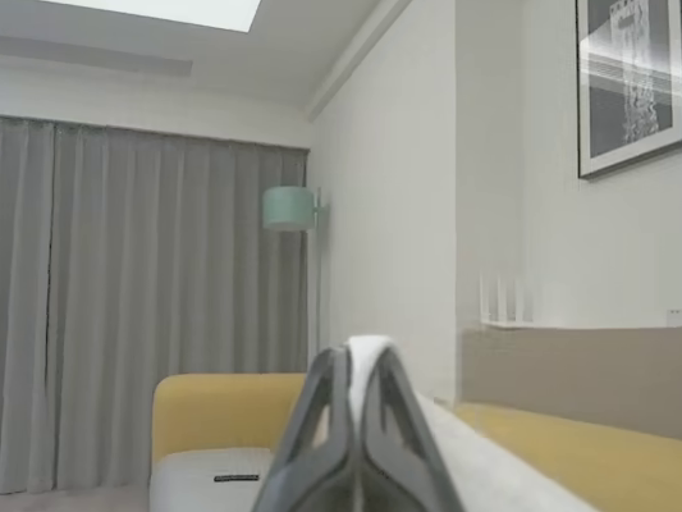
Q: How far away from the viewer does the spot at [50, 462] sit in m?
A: 3.39
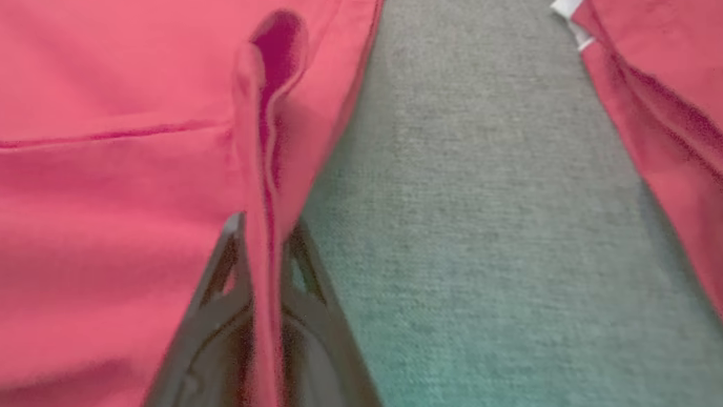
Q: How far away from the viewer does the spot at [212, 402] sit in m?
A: 0.06
